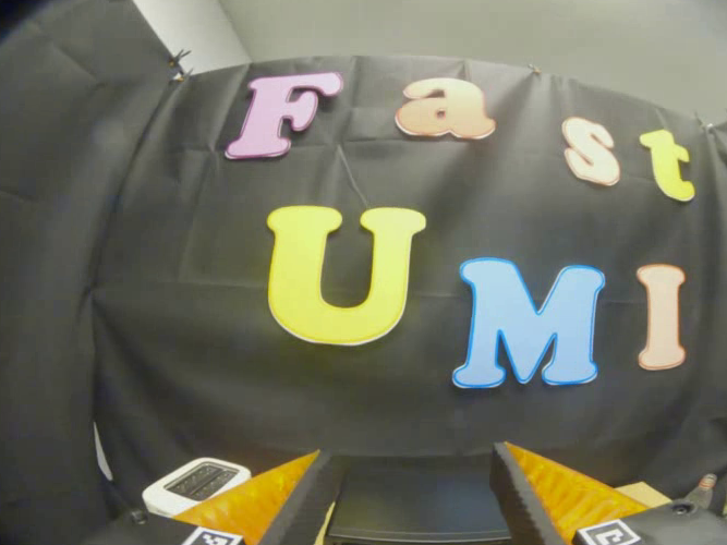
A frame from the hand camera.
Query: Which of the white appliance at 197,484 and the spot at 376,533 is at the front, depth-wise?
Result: spot at 376,533
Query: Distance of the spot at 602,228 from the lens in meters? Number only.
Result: 0.710
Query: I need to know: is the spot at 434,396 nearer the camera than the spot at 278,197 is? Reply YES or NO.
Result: YES
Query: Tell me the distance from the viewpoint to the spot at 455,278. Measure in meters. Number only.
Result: 0.719
